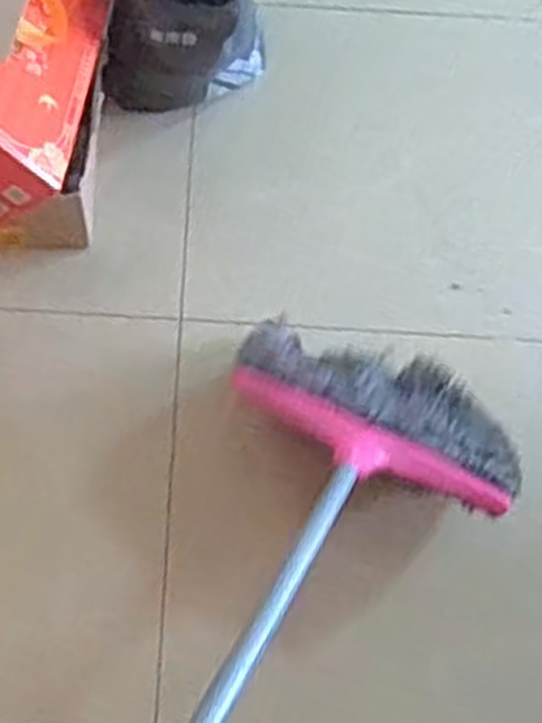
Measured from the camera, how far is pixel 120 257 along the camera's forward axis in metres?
1.422

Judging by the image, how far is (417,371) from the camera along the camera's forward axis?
1293 mm

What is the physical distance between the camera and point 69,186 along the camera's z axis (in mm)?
1231

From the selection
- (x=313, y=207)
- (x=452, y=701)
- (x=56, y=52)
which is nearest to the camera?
(x=56, y=52)

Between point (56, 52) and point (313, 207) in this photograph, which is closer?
point (56, 52)

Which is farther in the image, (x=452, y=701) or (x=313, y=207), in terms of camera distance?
(x=313, y=207)

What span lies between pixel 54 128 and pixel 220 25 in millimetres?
289

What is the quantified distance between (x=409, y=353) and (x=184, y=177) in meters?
0.431

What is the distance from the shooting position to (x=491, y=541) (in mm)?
1343

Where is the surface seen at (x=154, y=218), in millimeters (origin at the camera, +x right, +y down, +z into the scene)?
(-178, -218, 1423)

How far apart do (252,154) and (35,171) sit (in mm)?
477

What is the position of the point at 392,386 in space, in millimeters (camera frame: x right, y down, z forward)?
(157, 32, 1261)

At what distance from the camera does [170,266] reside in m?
1.417

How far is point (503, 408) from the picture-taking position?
1.378 m

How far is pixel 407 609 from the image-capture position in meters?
1.369

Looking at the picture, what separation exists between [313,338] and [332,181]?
0.262m

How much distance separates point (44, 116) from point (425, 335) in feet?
2.038

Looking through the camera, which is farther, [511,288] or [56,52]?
[511,288]

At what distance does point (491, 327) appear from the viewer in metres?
1.421

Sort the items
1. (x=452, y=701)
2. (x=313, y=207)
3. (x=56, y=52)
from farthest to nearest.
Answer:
1. (x=313, y=207)
2. (x=452, y=701)
3. (x=56, y=52)

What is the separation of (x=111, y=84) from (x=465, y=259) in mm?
586

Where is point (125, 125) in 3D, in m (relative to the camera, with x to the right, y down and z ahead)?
(-0.220, -0.357, 1.410)

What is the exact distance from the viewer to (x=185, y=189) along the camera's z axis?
143.1 cm
